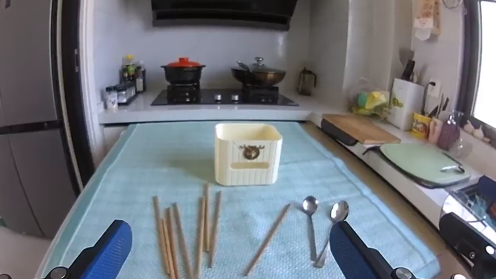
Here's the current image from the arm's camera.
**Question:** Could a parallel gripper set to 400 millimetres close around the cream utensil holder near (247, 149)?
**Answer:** Yes.

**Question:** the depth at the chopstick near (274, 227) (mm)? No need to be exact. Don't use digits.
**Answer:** Four hundred sixty-six millimetres.

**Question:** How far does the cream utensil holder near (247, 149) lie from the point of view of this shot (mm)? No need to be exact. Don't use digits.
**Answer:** Five hundred sixty-one millimetres.

